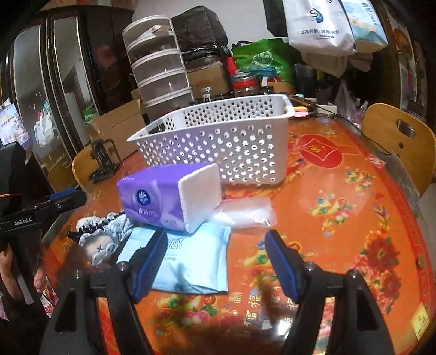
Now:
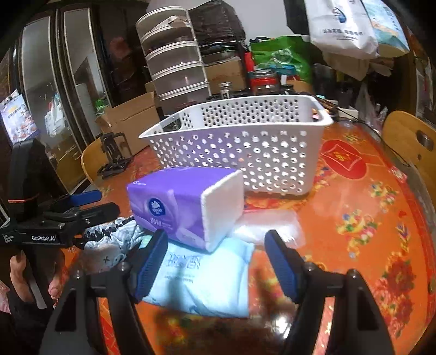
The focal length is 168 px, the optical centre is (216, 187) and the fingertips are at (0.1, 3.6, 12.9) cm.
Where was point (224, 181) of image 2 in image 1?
[200, 171]
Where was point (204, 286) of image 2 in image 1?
[186, 263]
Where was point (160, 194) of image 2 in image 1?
[146, 185]
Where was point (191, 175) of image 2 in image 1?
[172, 170]
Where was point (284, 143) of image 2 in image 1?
[253, 137]
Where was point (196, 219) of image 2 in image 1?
[176, 203]
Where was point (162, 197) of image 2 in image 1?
[147, 188]
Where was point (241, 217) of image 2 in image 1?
[219, 205]
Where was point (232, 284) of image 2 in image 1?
[211, 262]
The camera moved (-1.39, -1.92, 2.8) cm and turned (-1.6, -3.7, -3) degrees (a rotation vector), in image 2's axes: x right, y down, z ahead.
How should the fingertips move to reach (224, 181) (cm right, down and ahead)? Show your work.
Match in image 1: (200, 171)
Lens distortion: small
With the camera's turn undone = (200, 171) rotated by (1.6, 3.7, 3) degrees = (212, 166)
Parallax in y = 166 - 181 = -15 px
Pixels from centre = 166 - 187 = -21 px
Depth = (focal length × move down - pixels from centre × move ahead) / parallax = (168 × (-1.92) - (-21) × 2.8) / (-15) = (-322.56 - (-58.8)) / (-15) = -263.76 / (-15) = 17.6 cm
Right of the camera = (x - centre x) × depth / focal length = (224 - 216) × 17.6 / 168 = 0.8 cm
Down from the camera = (y - centre y) × depth / focal length = (181 - 187) × 17.6 / 168 = -0.6 cm
From the fingertips = (right, down, depth) - fingertips = (0.8, -0.6, 17.6) - (0.1, 3.6, 12.9) = (0.7, -4.2, 4.7) cm
Is that point where the fingertips would close? no
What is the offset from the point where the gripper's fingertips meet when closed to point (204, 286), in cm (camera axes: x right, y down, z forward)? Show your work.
Match in image 1: (186, 263)
Lens distortion: too large to triangulate
Depth by eye ≈ 13.7 cm
Right of the camera ≈ -1.1 cm
Down from the camera ≈ 9.3 cm
From the fingertips = (right, down, depth) - fingertips = (-1.1, 9.3, 13.7) - (0.1, 3.6, 12.9) = (-1.2, 5.7, 0.8) cm
Is that point where the fingertips would close? no
